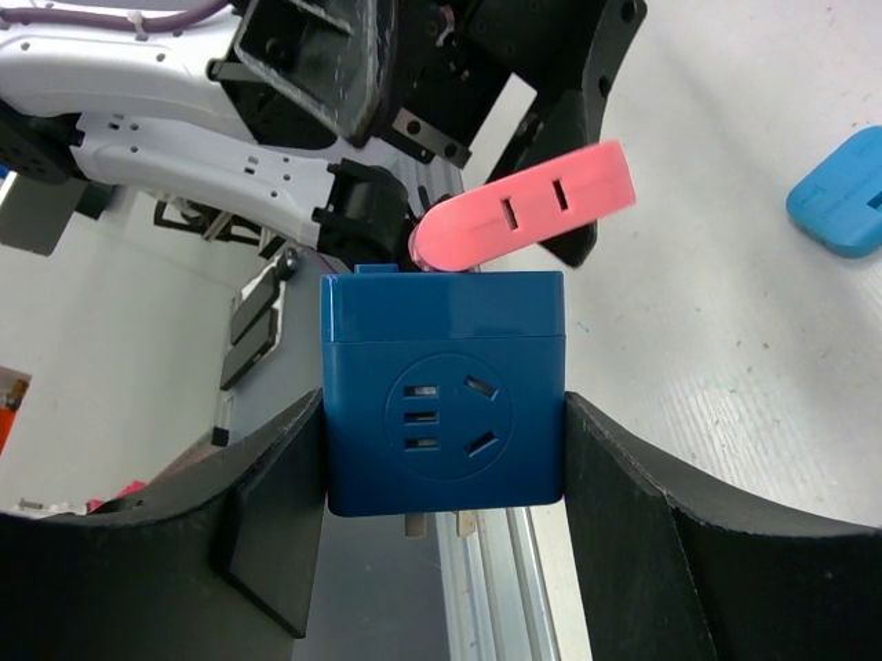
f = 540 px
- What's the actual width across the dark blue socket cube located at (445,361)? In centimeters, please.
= 5.6
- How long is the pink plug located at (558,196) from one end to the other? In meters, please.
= 0.054
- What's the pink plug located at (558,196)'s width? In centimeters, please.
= 1.5
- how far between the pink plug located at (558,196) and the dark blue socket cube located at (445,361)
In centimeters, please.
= 4.6
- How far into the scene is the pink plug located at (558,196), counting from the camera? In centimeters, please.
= 12.5
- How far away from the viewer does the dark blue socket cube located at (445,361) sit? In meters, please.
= 0.126
